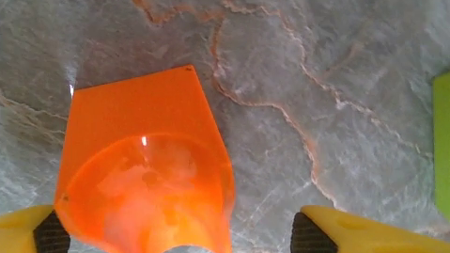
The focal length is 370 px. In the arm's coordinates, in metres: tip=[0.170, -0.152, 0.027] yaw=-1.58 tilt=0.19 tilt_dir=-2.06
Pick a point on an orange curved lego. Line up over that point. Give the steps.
Orange curved lego: at (147, 179)
Spot straight below the gripper: (178, 217)
Gap right in the picture ≈ -0.007 m
Gap up in the picture ≈ 0.018 m
Picture right, in the arm's axes = (cos(yaw), sin(yaw)) = (cos(-1.58), sin(-1.58)) = (-0.009, -1.000)
Picture up, in the arm's axes = (-sin(yaw), cos(yaw)) = (1.000, -0.009)
Move = gap right × picture right + gap up × picture up = -0.007 × (-0.009, -1.000) + 0.018 × (1.000, -0.009) = (0.018, 0.007) m
Goal = tip + move = (0.170, -0.152) + (0.018, 0.007) = (0.188, -0.145) m
Length of the move = √(0.018² + 0.007²) = 0.019 m
Already lined up (within 0.02 m)? 0.019 < 0.02, so yes
